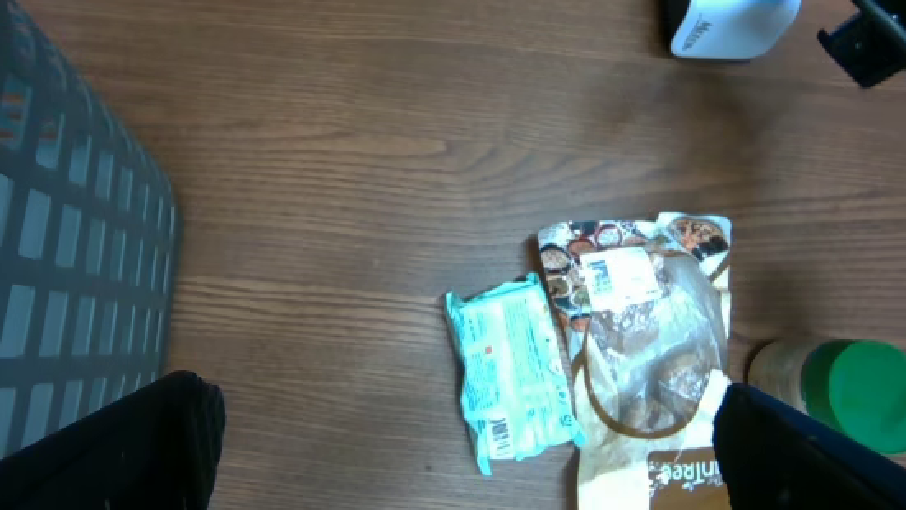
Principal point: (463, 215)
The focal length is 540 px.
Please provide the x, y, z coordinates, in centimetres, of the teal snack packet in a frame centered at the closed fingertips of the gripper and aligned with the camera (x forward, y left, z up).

(26.5, -3.7, -9.6)

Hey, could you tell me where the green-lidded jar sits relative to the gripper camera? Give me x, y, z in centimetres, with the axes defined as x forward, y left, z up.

(31.9, -23.4, -9.9)

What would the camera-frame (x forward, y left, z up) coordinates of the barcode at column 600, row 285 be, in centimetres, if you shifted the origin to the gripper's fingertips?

(27.6, -9.7, -1.4)

